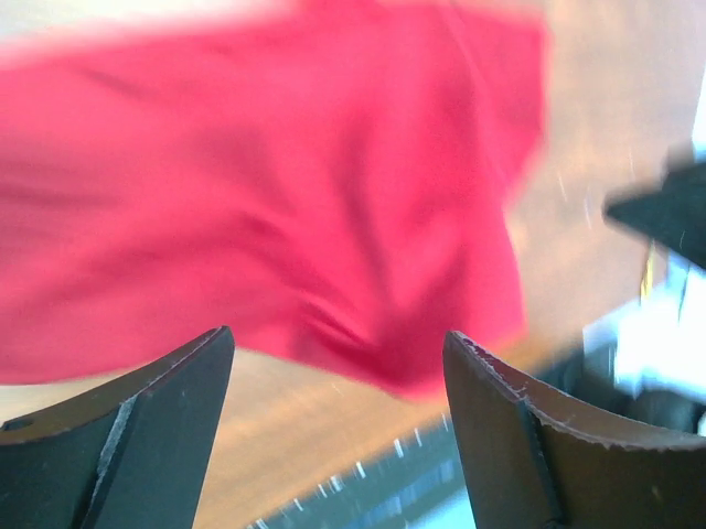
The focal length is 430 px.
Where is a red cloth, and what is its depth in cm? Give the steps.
Position in the image: (295, 182)
Edges: (263, 351), (273, 22)
Apparent size = sqrt((273 - 263)^2 + (351 - 22)^2) = 329 px
Physical size ≈ 20.2 cm
Distance = focal length * physical size / apparent size = 430 * 20.2 / 329 = 26.4 cm
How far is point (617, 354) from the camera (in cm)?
59.5
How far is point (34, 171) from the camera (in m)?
0.20
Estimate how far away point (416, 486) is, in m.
0.43
